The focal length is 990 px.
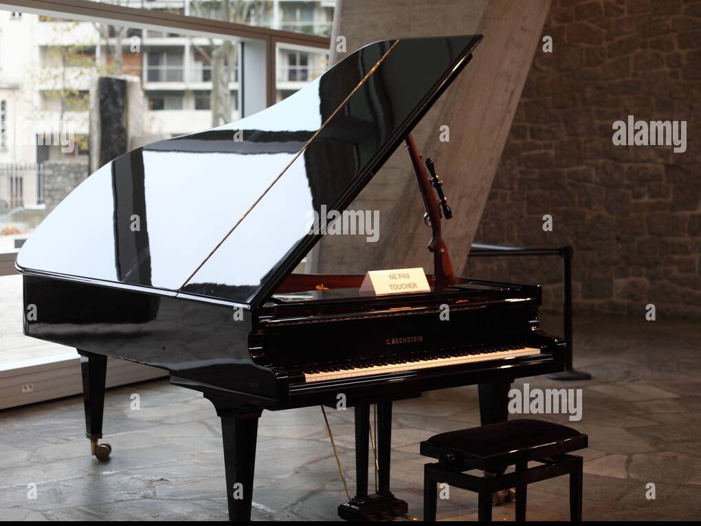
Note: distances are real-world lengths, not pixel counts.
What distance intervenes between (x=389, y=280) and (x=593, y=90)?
21.5 feet

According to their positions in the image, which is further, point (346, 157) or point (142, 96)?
point (142, 96)

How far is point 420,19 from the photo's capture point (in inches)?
216

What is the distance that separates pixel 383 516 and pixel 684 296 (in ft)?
20.5

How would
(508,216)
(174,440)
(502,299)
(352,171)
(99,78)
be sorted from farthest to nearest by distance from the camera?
(508,216), (99,78), (174,440), (502,299), (352,171)

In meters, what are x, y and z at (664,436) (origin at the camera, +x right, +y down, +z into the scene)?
(1.62, 0.89, 5.11)

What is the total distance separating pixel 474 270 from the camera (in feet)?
31.9

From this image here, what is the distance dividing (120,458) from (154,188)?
1434 mm

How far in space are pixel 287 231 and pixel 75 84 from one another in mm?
5322

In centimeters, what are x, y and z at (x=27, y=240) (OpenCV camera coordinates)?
(-146, -10, 446)

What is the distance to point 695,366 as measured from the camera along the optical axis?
275 inches

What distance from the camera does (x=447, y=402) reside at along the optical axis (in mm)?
5898

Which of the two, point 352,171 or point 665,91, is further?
point 665,91

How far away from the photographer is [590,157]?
943 centimetres

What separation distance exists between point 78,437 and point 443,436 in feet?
8.66

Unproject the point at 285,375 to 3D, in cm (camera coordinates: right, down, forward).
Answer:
(-19, 33, 289)

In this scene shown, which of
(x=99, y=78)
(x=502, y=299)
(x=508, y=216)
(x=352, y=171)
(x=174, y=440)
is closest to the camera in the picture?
(x=352, y=171)

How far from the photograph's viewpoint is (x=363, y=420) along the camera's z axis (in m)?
3.62

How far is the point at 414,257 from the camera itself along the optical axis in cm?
562

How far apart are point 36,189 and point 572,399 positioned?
142 inches

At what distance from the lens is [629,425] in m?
5.33

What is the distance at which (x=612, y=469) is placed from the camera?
4.50 m

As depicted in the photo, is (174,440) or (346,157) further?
(174,440)
